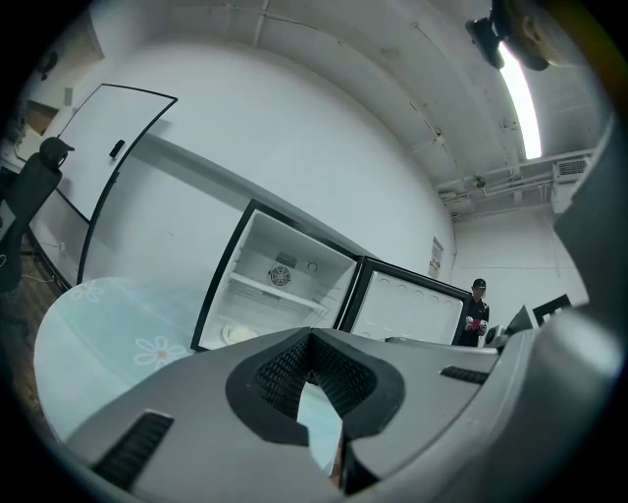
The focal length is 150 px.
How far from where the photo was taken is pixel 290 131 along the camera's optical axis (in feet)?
2.977

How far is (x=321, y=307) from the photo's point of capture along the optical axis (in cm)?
52.3

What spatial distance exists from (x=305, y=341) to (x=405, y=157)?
223.3 centimetres

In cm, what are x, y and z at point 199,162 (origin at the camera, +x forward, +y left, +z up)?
(73.3, 74.0, 57.8)

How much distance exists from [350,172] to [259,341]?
1.303m

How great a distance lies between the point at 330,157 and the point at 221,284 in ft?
3.728

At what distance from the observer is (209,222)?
81.7cm

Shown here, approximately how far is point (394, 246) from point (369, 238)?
35.8 cm

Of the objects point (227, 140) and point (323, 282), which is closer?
point (323, 282)

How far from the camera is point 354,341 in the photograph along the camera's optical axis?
0.082 metres

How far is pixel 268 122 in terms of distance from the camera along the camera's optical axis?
83.5cm

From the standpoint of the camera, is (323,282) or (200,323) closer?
(200,323)

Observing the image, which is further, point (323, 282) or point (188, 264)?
point (188, 264)

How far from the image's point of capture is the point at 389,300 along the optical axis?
1.372ft

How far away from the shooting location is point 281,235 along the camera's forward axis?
1.654ft

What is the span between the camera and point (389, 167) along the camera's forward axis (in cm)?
134.8

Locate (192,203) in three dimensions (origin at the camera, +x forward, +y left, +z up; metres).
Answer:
(0.772, 0.777, 0.307)

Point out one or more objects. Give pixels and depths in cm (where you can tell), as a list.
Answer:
- plate [237, 334]: 41.2 cm
- fridge [284, 265]: 60.6 cm
- person [475, 309]
